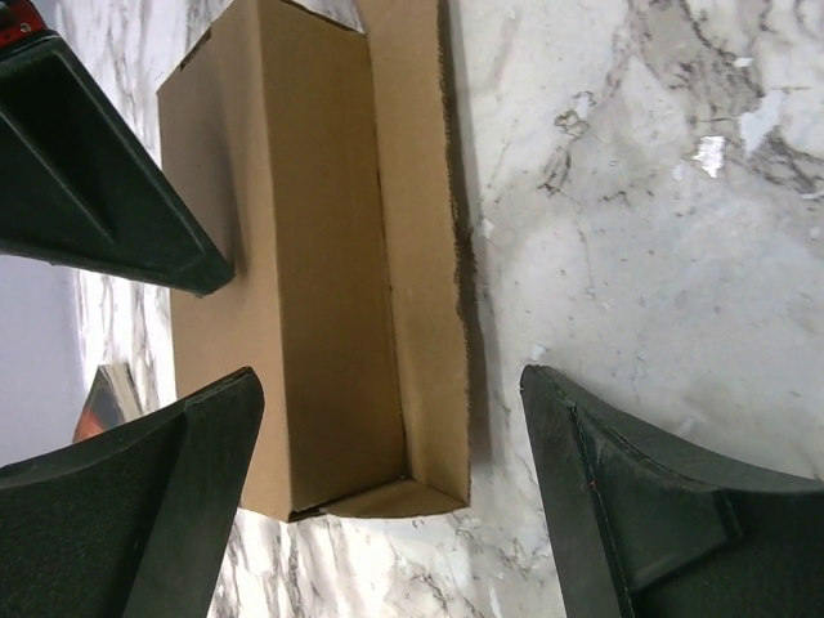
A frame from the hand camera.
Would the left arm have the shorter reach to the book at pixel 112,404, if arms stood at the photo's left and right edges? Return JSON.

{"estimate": "yes"}

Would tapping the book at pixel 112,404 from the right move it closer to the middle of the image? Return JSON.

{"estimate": "no"}

